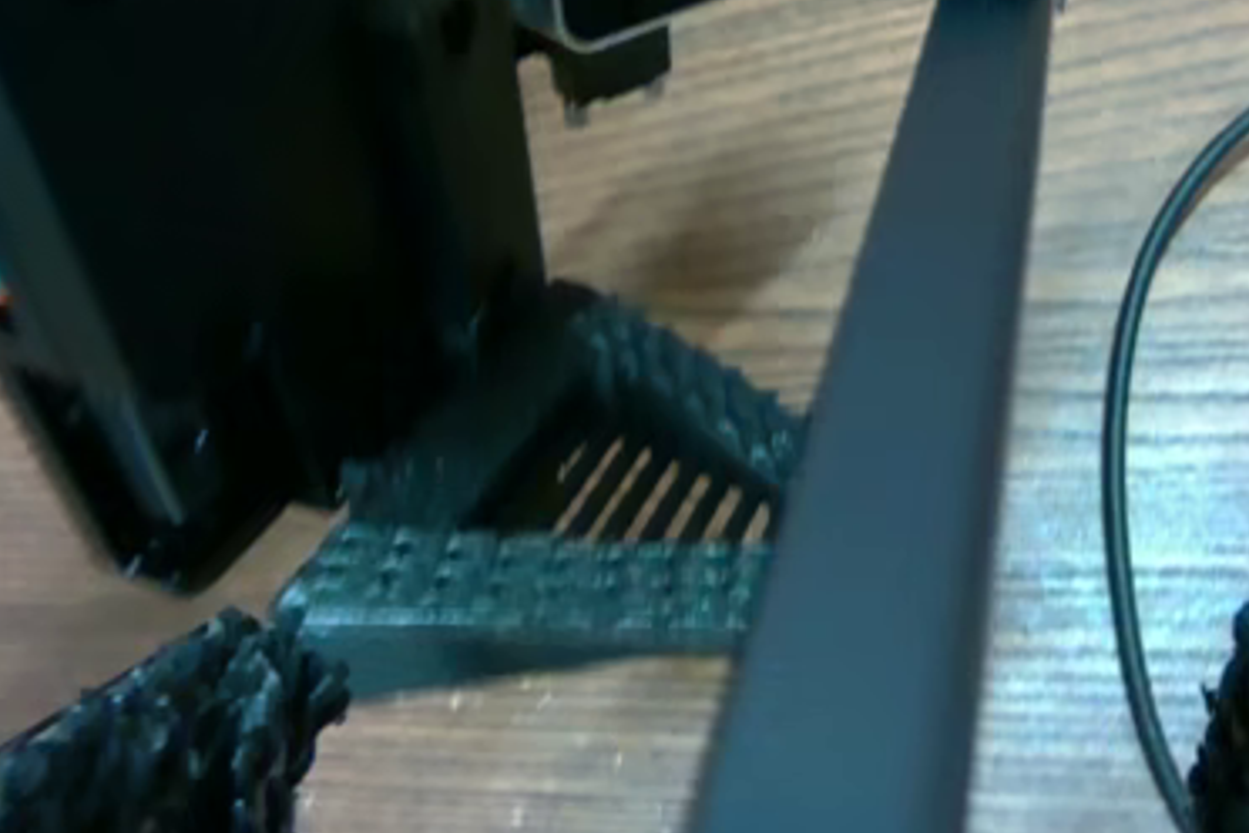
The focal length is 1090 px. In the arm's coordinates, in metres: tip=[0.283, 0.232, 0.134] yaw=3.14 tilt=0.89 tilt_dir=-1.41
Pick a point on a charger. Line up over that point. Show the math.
Charger: pixel (1126, 351)
Spot straight below the gripper: (906, 746)
Error right in the image ~ 0.054 m
Error up in the image ~ 0.081 m
Image right, in the arm's axes = (cos(yaw), sin(yaw)) = (cos(3.14), sin(3.14)) = (-1.000, 0.002)
Image up, in the arm's axes = (-sin(yaw), cos(yaw)) = (-0.002, -1.000)
Move = error right * image right + error up * image up = 0.054 * (-1.000, 0.002) + 0.081 * (-0.002, -1.000) = (-0.054, -0.081) m
New position = tip + move = (0.283, 0.232) + (-0.054, -0.081) = (0.229, 0.151) m
Distance to move = sqrt((-0.054)**2 + (-0.081)**2) = 0.097 m
Already lined up (within 0.02 m)? 0.097 >= 0.02, so no
